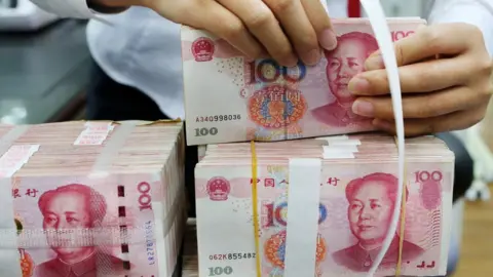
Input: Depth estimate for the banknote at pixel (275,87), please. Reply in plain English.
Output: The banknote at pixel (275,87) has a depth from the camera of 63.0 cm.
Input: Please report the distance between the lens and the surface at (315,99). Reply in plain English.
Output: The surface at (315,99) has a depth from the camera of 63.4 cm.
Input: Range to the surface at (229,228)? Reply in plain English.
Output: In this image, the depth of the surface at (229,228) is roughly 60.1 cm.
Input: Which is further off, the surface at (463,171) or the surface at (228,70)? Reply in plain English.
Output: Given the surface at (463,171) and the surface at (228,70), the farther one from the lens is the surface at (463,171).
